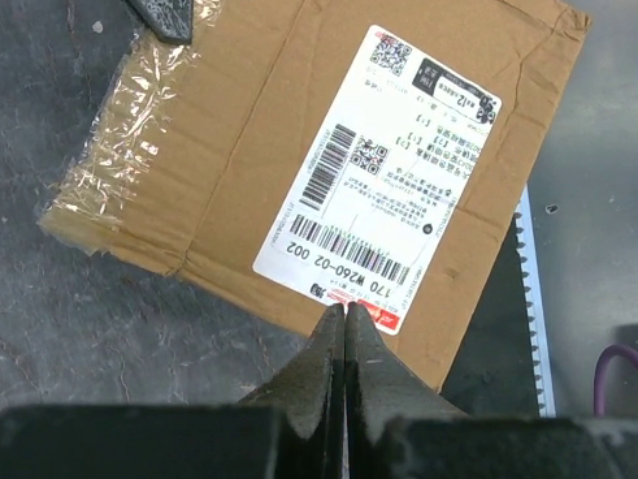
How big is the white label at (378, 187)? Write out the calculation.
Real size: about 12.8 cm
Endpoints: (323, 302), (439, 63)
Size in the image = sqrt((439 - 323)^2 + (302 - 63)^2) = 266 px
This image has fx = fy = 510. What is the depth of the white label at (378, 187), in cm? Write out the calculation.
Distance = focal length * real size / size in the image = 510 * 12.8 / 266 = 24.5 cm
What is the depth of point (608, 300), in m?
0.390
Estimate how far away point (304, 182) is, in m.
0.235
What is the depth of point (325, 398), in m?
0.085
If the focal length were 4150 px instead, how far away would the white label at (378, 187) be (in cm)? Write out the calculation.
Distance = focal length * real size / size in the image = 4150 * 12.8 / 266 = 199.7 cm
